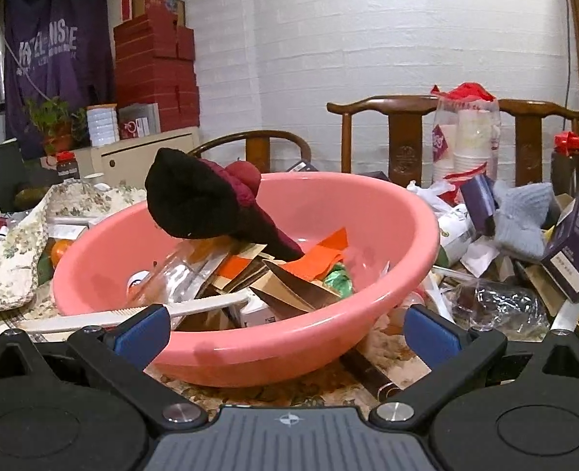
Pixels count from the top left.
> How far off is the basin seen at 375,206 from the clutter seen at 570,255? (in inches) A rough figure will do.
The distance is about 8 inches.
> Is the point at 307,84 or is the basin seen at 375,206 the farther one from the camera?
The point at 307,84.
> Quick check: how far is the point at 22,171 from the point at 344,130? (in inches) A rough figure will do.
Somewhere around 48 inches.
> Is the point at 22,171 farther from the camera than the point at 195,186, or is it the other way around?
The point at 22,171 lies farther out.
> Find the depth of the clutter seen at 570,255. (in inches) A rough figure will do.
Close to 10 inches.
> Which is the far one, the point at 185,27 or the point at 344,130?
The point at 185,27, I'd say.
> What depth would a depth sensor at the camera report for the point at 196,260? (in inches) A rough figure will do.
Close to 11 inches.
> Along the viewing direction, how far away is the point at 335,245? (in inches) A rough figure will do.
Roughly 14 inches from the viewpoint.
